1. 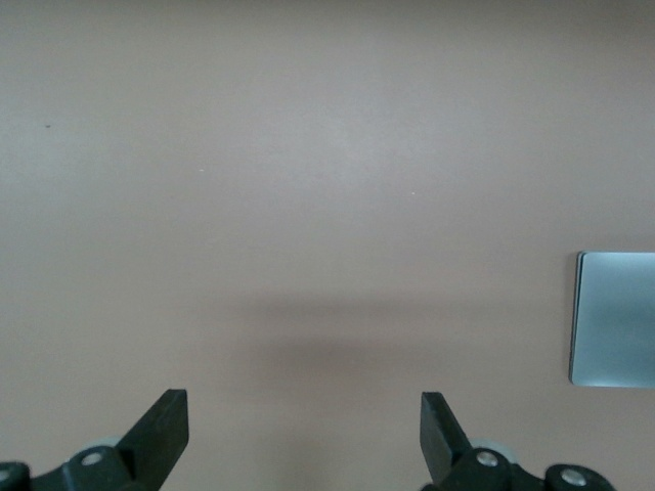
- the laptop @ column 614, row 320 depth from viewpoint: 597 millimeters
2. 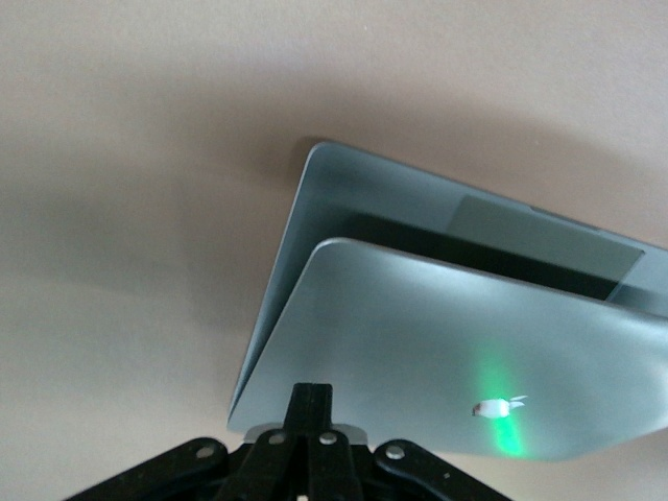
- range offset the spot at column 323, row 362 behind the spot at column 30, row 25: 71 millimeters
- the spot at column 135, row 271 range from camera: 217 millimeters
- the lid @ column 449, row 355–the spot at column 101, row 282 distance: 194 millimeters
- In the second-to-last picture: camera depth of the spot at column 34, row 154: 631 millimeters
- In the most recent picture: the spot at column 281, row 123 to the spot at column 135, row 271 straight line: 112 millimeters
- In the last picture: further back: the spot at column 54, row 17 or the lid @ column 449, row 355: the lid @ column 449, row 355
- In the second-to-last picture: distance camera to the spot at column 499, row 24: 568 millimeters
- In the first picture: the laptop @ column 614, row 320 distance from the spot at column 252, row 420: 591 millimeters
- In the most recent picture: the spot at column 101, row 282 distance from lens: 218 millimeters
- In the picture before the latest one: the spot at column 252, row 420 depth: 655 millimeters
